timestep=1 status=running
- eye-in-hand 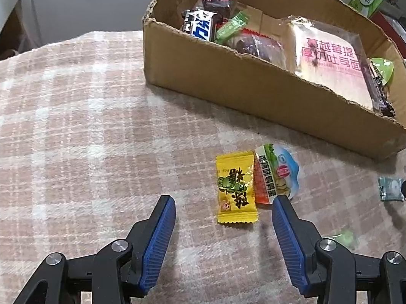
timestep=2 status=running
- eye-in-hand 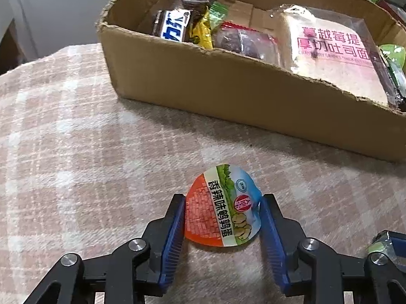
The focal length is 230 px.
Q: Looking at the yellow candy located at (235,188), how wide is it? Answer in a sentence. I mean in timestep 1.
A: Side to side, the width of the yellow candy located at (235,188) is about 2.4 cm.
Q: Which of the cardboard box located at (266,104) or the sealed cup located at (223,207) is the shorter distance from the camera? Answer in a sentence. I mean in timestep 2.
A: Between the sealed cup located at (223,207) and the cardboard box located at (266,104), the nearer to the camera turns out to be the sealed cup.
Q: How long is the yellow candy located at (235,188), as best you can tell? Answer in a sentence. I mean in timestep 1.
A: From one end to the other, the yellow candy located at (235,188) is roughly 4.9 cm.
